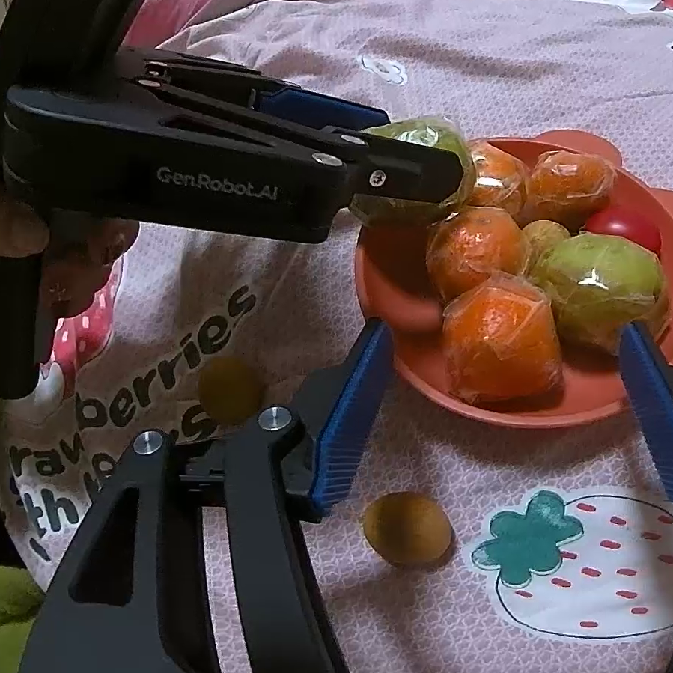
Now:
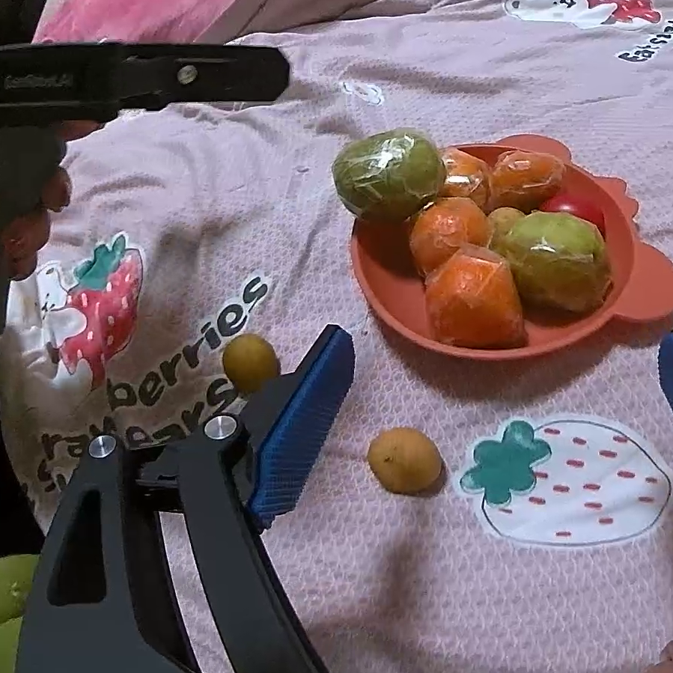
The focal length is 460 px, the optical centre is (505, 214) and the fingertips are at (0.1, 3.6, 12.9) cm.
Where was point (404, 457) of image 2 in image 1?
[406, 525]
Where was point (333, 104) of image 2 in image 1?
[349, 81]
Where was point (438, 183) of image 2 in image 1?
[465, 188]
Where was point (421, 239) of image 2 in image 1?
[441, 257]
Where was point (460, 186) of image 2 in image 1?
[491, 190]
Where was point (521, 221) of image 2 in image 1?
[566, 244]
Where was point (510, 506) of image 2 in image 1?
[529, 588]
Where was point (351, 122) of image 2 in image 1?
[368, 103]
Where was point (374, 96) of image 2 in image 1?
[396, 75]
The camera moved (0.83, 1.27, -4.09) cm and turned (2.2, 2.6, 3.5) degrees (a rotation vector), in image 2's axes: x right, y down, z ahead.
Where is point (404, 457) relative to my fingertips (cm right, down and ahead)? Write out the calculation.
In image 1: (406, 525)
Lens distortion: too large to triangulate
Depth by eye: about 14.7 cm
Right of the camera: about -3.7 cm
Down from the camera: about 8.8 cm
From the fingertips = (right, down, depth) - fingertips = (-3.7, 8.8, 14.7) - (0.1, 3.6, 12.9) = (-3.8, 5.2, 1.8) cm
Is that point where the fingertips would close? no
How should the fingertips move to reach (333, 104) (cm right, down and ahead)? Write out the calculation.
In image 1: (349, 81)
Lens distortion: too large to triangulate
Depth by eye: about 31.3 cm
Right of the camera: about -12.6 cm
Down from the camera: about -8.1 cm
From the fingertips = (right, down, depth) - fingertips = (-12.6, -8.1, 31.3) - (0.1, 3.6, 12.9) = (-12.7, -11.7, 18.4) cm
Is that point where the fingertips would close? no
